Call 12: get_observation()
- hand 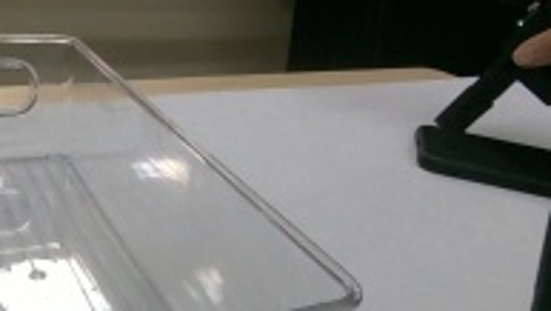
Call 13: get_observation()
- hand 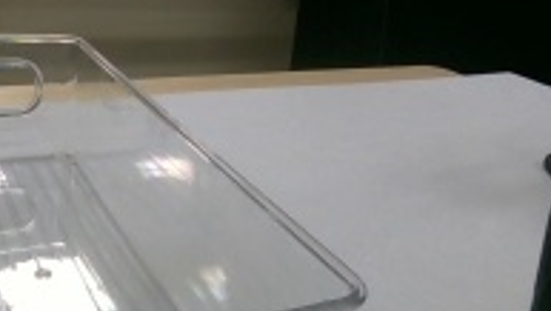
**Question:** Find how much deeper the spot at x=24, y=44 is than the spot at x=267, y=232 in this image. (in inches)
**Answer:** The gap is 5.4 in.

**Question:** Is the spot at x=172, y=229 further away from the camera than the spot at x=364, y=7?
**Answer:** No.

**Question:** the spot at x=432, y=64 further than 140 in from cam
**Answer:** No.

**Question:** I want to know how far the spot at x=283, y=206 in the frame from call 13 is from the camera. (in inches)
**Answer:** About 14.2 in.

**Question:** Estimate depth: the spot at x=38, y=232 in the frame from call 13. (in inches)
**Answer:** 11.3 in from the camera.

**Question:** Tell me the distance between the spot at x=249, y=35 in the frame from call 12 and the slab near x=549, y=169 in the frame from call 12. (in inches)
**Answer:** Looks like 64.5 in.

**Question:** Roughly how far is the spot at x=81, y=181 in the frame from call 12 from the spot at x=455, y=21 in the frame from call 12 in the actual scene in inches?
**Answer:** approx 55.8 in

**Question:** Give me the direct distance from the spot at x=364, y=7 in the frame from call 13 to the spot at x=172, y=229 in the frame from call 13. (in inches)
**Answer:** Around 59.0 in, point to point.

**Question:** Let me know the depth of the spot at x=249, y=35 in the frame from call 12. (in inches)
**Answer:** Depth: 80.0 in.

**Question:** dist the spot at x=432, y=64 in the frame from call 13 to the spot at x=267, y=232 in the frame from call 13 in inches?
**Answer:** The distance is about 61.4 in.

